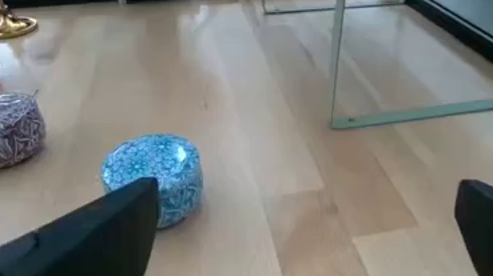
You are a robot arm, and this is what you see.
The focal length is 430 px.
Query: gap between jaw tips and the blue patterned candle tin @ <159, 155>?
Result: 7.3 inches.
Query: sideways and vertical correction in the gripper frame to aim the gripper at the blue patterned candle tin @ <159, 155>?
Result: 3.2 inches to the left / 2.3 inches down.
